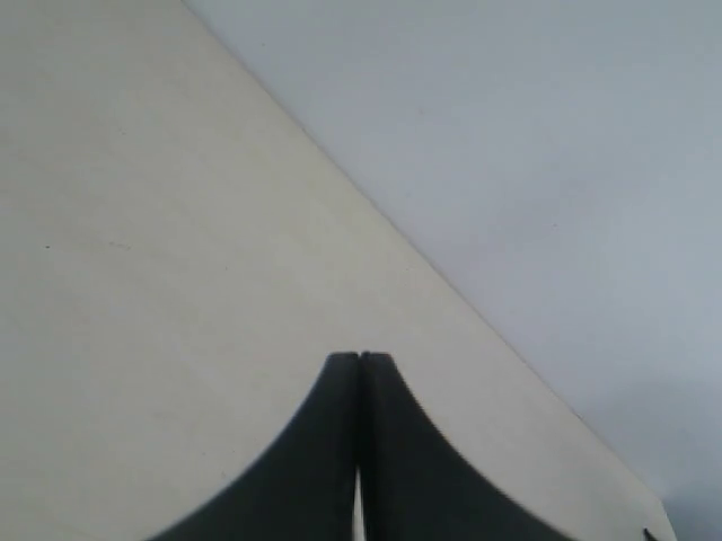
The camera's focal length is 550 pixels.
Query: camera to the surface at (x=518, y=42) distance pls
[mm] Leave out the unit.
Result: 590
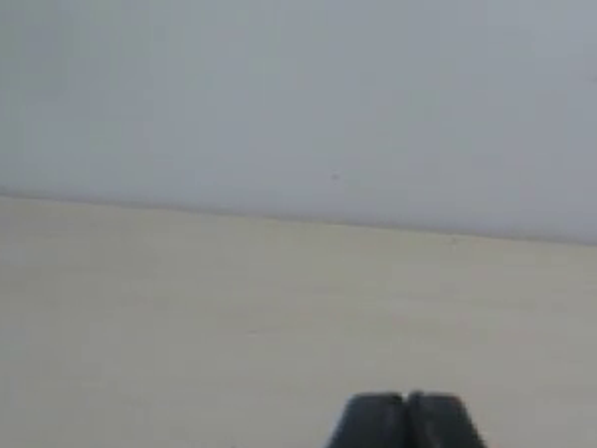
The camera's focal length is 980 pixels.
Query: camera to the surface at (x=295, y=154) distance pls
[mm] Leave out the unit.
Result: 691
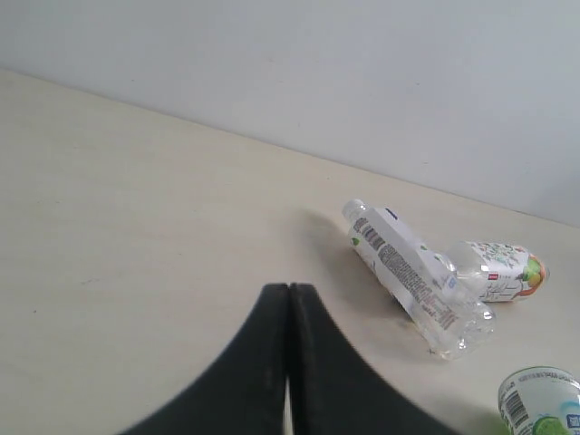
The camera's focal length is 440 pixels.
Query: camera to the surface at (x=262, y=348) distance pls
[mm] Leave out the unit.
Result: 83
